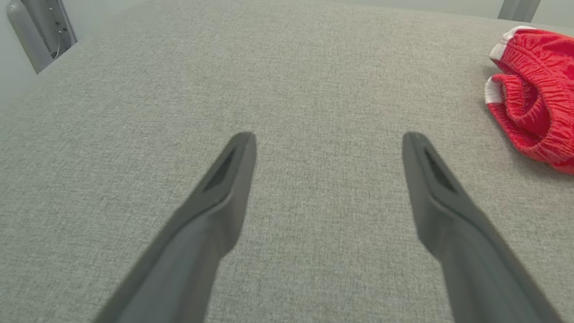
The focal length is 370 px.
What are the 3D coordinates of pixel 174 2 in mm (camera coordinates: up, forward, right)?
(195, 441, -138)

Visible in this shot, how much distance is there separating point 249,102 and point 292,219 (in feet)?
0.36

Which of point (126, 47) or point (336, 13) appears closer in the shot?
point (126, 47)

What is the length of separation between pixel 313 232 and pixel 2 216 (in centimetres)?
18.2

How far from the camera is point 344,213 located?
0.22m

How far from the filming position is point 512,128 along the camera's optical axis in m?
0.25

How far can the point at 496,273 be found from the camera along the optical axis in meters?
0.06

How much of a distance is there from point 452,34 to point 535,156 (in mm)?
199

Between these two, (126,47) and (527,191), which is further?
(126,47)

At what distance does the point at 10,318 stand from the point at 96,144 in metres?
0.11

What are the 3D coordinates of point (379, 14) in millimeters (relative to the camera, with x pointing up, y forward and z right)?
(173, 410, 109)

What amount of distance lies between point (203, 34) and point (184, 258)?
337mm

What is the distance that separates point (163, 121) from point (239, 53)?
105mm

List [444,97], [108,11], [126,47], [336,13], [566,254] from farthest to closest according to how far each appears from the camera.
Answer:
1. [108,11]
2. [336,13]
3. [126,47]
4. [444,97]
5. [566,254]

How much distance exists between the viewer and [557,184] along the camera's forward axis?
22.5 cm

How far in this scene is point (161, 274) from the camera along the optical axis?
68 millimetres

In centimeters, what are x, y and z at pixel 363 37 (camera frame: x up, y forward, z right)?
(12.7, 35.8, 7.8)

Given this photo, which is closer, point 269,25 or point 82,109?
point 82,109

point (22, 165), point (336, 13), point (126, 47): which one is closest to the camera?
point (22, 165)

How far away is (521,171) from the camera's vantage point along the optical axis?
0.765 feet

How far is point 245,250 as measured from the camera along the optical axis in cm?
20.6

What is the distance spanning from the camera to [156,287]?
6.6 centimetres

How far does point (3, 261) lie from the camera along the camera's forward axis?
206 millimetres
